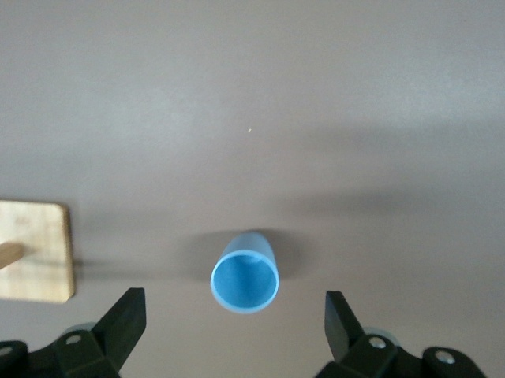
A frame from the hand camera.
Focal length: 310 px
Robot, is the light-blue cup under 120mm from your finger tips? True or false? False.
